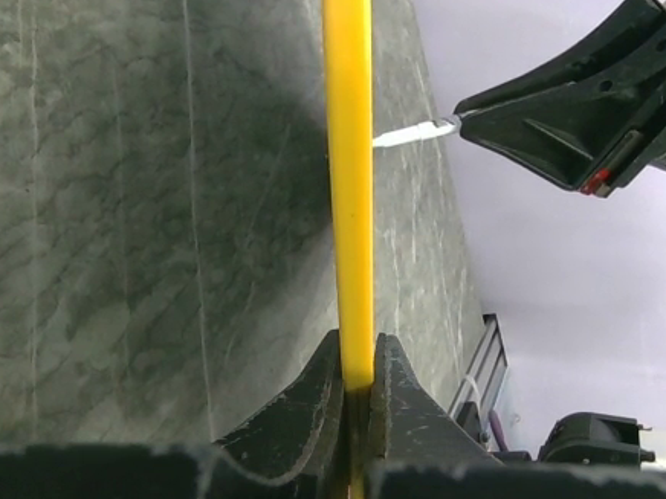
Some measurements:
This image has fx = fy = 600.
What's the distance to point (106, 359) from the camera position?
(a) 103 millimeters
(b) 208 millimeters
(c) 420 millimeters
b
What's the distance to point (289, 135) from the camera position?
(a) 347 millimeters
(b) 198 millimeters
a
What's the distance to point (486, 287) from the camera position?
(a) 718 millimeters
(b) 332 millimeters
a
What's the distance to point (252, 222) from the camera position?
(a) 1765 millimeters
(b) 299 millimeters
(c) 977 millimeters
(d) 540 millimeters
b
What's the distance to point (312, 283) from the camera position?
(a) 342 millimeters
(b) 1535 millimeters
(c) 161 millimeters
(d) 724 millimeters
a
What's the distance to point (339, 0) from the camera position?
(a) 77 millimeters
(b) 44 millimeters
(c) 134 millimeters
a
